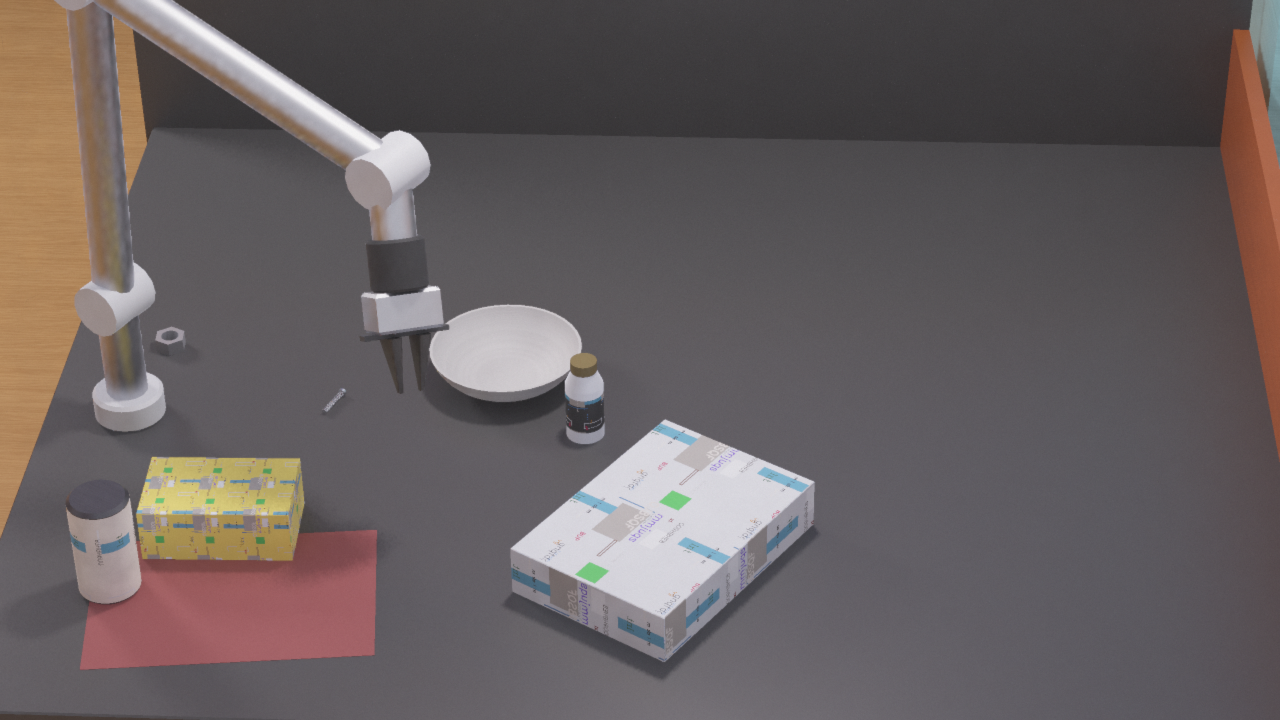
**What's the depth to the bowl located at (505,352), in m? Answer in JSON.**
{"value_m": 3.54}

**Estimate how far from the lens the can located at (103,541) is. In m, please. Answer in JSON.**
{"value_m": 3.12}

**Using depth, how far is the box located at (221,508) from the bowl located at (505,352), in m? Answer in JSON.**
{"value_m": 0.47}

**distance pixel (412,70) and the nut located at (170,341)
In m, please. Answer in JSON.**
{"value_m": 0.57}

